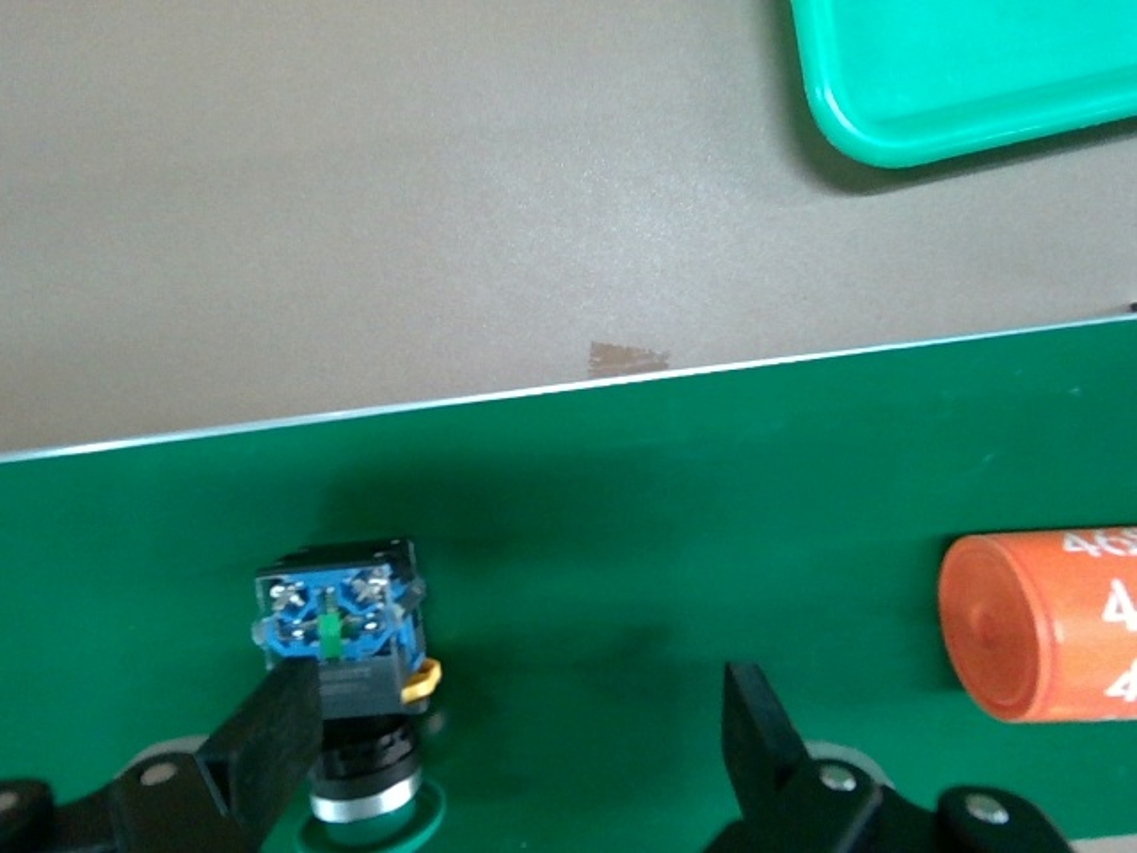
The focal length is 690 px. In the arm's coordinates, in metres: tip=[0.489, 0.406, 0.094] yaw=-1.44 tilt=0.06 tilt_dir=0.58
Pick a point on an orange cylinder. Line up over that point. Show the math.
Orange cylinder: at (1036, 605)
Going straight down, the gripper lands at: (536, 635)
Gap right in the image: about 0.122 m
Gap up in the image: about 0.015 m
Image right, in the arm's axes = (cos(yaw), sin(yaw)) = (cos(-1.44), sin(-1.44)) = (0.130, -0.991)
Image up, in the arm's axes = (-sin(yaw), cos(yaw)) = (0.991, 0.130)
Move = gap right * image right + gap up * image up = 0.122 * (0.130, -0.991) + 0.015 * (0.991, 0.130) = (0.031, -0.119) m
Target = tip + move = (0.489, 0.406) + (0.031, -0.119) = (0.520, 0.287) m
Length of the move = sqrt(0.031^2 + (-0.119)^2) = 0.123 m
Lined up to begin with (within 0.02 m)? 0.123 >= 0.02, so no
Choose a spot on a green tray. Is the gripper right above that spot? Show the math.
Green tray: at (926, 80)
Going straight down, the gripper lands at: (536, 635)
Gap right in the image: about 0.137 m
Gap up in the image: about 0.177 m
Image right, in the arm's axes = (cos(yaw), sin(yaw)) = (cos(-1.44), sin(-1.44)) = (0.130, -0.991)
Image up, in the arm's axes = (-sin(yaw), cos(yaw)) = (0.991, 0.130)
Move = gap right * image right + gap up * image up = 0.137 * (0.130, -0.991) + 0.177 * (0.991, 0.130) = (0.193, -0.113) m
Target = tip + move = (0.489, 0.406) + (0.193, -0.113) = (0.682, 0.293) m
Length of the move = sqrt(0.193^2 + (-0.113)^2) = 0.224 m
Lined up (within 0.02 m)? 0.224 >= 0.02, so no
